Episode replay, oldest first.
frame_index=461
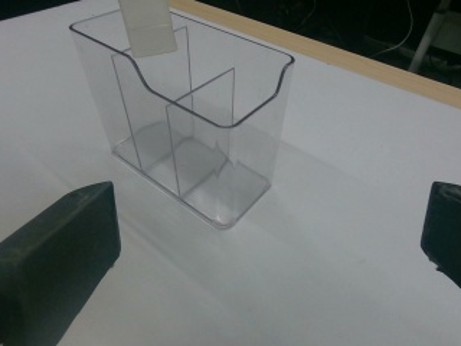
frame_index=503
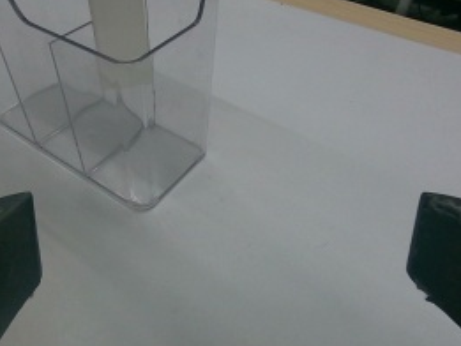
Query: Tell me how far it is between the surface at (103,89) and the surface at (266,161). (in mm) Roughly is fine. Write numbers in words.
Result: One hundred eleven millimetres
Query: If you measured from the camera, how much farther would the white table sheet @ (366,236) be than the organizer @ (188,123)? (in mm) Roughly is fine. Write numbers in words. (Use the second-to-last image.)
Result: Forty-five millimetres
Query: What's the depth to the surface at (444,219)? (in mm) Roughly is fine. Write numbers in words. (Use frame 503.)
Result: Seventy-eight millimetres
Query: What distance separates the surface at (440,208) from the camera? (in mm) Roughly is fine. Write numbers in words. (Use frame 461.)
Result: Seventy-six millimetres
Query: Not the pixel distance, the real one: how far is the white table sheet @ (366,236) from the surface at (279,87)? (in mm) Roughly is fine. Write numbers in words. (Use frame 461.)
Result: One hundred eighteen millimetres
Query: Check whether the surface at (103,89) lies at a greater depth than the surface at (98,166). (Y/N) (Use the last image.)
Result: N
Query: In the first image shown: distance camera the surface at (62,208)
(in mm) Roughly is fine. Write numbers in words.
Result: Seventy-two millimetres
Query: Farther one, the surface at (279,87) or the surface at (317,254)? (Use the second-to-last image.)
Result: The surface at (317,254)
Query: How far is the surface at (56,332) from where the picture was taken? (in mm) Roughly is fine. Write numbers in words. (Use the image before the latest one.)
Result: Sixty-four millimetres
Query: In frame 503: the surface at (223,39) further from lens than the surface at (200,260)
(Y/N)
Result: Y
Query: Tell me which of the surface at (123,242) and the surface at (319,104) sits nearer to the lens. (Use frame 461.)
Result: The surface at (123,242)
